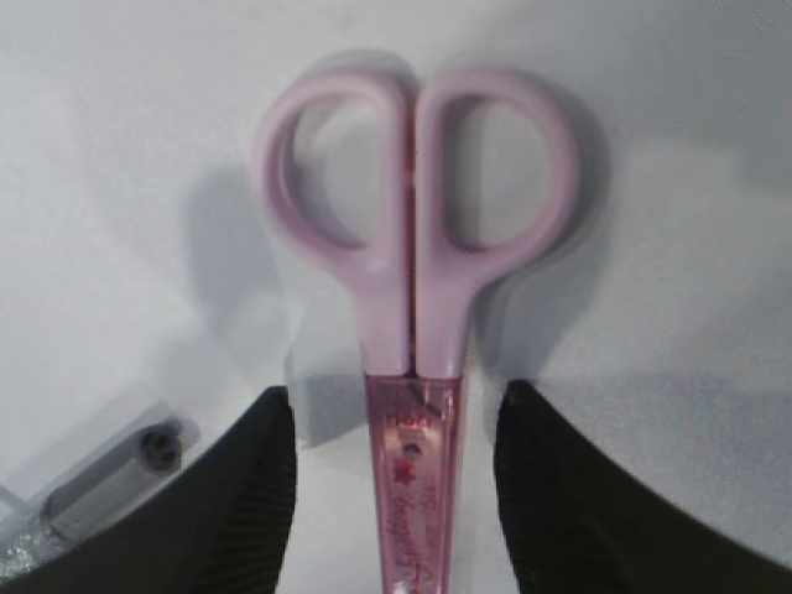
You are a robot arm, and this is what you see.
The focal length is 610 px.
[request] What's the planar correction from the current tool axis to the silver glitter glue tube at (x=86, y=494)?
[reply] Left: 6.5 centimetres / down: 2.3 centimetres
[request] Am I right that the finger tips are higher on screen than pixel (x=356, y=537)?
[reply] Yes
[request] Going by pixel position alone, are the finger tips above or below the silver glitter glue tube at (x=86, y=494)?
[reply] Above
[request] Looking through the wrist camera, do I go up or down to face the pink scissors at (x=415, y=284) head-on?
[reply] Up
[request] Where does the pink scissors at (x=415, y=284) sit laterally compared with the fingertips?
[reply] Right: 0.4 centimetres
